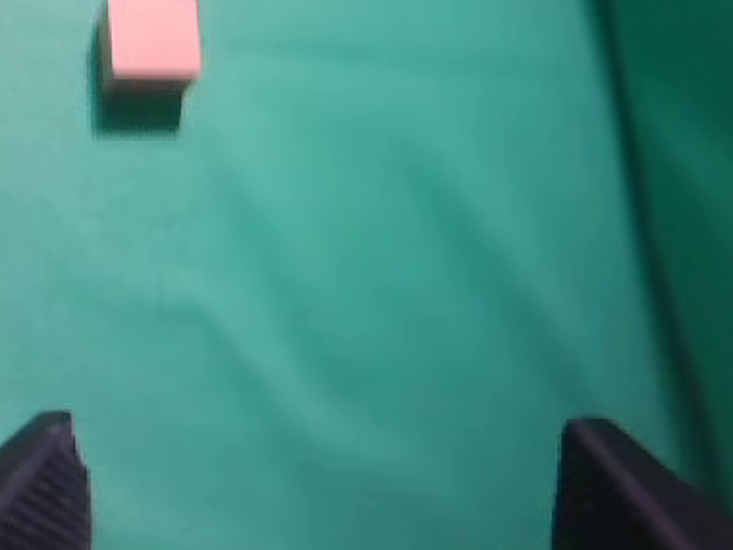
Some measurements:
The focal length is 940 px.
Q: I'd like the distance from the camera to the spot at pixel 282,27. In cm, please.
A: around 36.2 centimeters
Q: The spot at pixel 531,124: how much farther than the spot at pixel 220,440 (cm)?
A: around 6.6 centimeters
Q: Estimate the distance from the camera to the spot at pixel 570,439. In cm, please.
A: around 11.5 centimeters
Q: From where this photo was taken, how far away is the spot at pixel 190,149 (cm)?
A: around 34.2 centimeters
